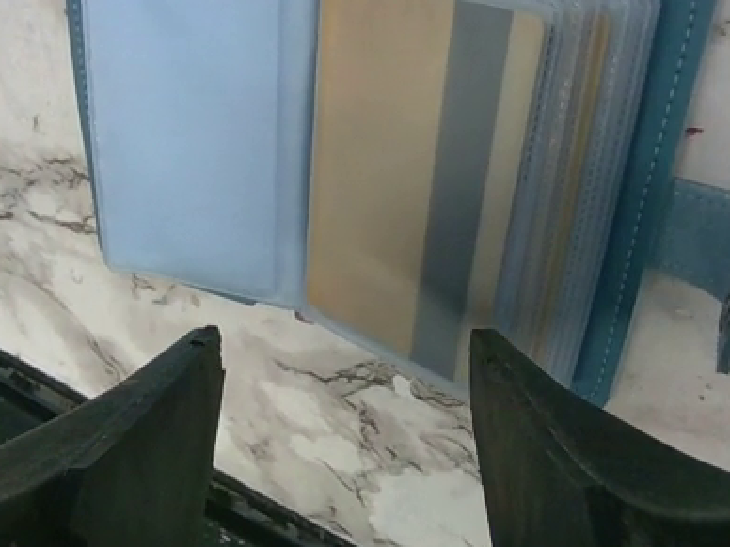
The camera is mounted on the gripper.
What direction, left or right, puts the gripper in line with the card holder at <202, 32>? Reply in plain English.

In this image, the card holder at <202, 32> sits on the gripper's left.

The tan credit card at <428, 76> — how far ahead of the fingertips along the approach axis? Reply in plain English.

Along the tool axis, the tan credit card at <428, 76> sits beyond the tool tip by 43 mm.

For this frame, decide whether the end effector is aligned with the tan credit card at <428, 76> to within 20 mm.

no

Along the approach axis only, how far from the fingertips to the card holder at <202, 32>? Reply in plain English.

For the fingertips to be even with the card holder at <202, 32>, the arm must advance 72 mm.

